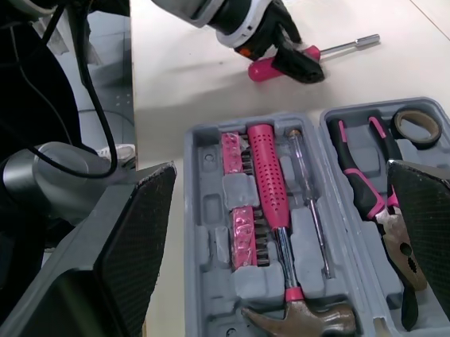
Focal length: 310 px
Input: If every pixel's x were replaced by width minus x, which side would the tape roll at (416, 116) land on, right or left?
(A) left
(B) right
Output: (A)
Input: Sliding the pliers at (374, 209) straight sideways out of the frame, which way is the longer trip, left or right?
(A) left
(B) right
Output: (A)
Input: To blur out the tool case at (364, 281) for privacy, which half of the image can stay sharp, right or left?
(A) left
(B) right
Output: (A)
